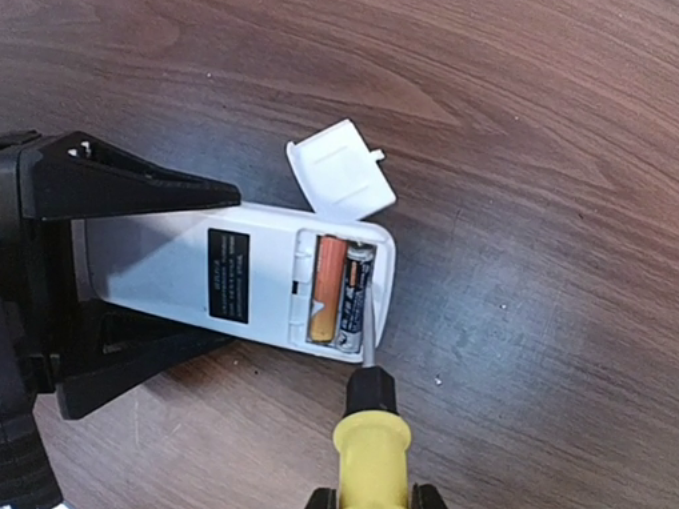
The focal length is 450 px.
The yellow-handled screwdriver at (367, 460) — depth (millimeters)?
91 mm
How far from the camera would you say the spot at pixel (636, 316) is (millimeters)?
174 mm
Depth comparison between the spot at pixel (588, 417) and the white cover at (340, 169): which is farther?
the white cover at (340, 169)
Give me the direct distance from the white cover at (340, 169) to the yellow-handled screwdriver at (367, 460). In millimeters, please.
144 mm
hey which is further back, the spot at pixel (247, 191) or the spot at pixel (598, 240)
the spot at pixel (247, 191)
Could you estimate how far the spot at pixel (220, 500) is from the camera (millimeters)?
181 mm
